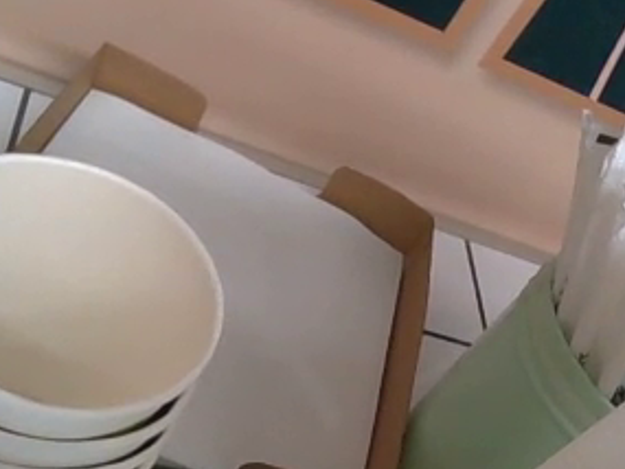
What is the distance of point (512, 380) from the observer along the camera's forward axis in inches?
12.88

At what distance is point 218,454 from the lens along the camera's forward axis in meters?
0.362

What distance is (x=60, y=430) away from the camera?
0.684ft

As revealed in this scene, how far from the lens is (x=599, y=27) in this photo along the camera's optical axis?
21.33 inches

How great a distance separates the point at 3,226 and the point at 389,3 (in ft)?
1.086

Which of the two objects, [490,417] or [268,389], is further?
[268,389]

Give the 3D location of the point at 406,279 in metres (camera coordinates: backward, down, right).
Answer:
(-0.491, 0.026, 0.054)

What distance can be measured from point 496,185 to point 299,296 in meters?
0.234

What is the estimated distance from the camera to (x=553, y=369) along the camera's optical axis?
1.013ft

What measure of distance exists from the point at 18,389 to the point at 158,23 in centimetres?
28.3

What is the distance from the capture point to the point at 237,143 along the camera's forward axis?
0.584 meters

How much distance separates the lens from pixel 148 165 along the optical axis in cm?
46.2

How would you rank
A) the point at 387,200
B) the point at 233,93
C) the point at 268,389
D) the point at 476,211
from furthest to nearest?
the point at 476,211
the point at 233,93
the point at 387,200
the point at 268,389

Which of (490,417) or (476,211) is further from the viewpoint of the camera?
(476,211)

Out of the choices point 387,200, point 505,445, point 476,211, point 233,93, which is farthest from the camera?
point 476,211

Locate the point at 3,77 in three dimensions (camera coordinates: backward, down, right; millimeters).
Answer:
(-510, -88, -176)

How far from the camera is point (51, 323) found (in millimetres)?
288

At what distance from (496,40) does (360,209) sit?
14.1cm

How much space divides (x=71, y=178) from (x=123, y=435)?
7.9 cm

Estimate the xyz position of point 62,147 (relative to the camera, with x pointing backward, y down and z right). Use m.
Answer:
(-0.446, -0.043, -0.126)

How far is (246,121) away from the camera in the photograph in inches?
22.79

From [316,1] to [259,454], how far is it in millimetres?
278

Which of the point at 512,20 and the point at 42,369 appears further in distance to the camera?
the point at 512,20
